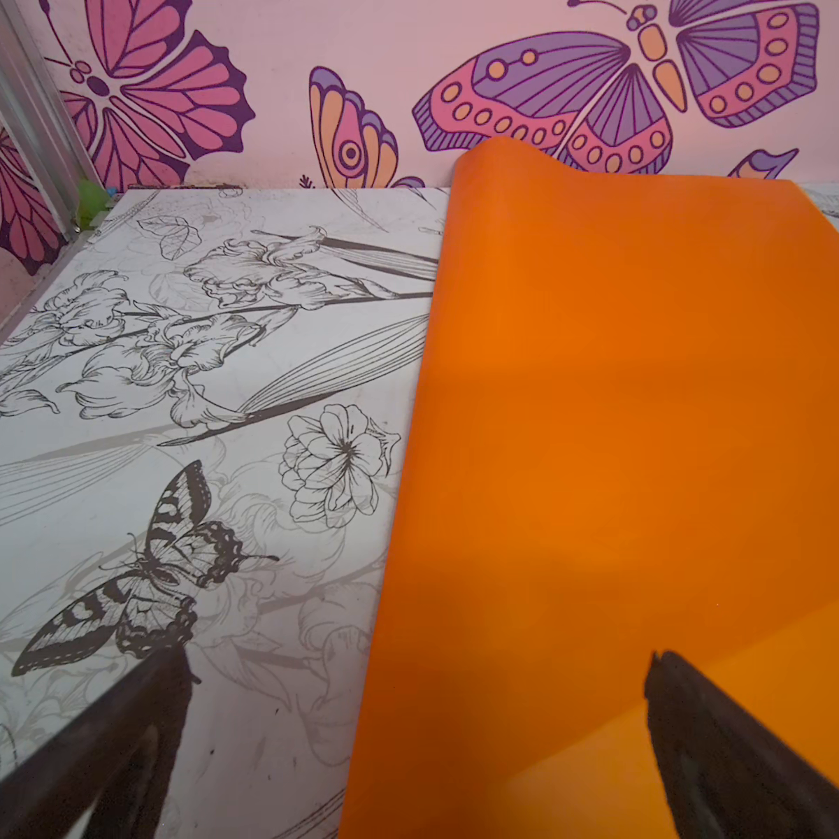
Give the depth of the orange wrapping paper located at (712, 467) relative to the camera. Answer in centimetres. 20.3 cm
Is the target, the orange wrapping paper located at (712, 467), left or right of where the fingers are? right
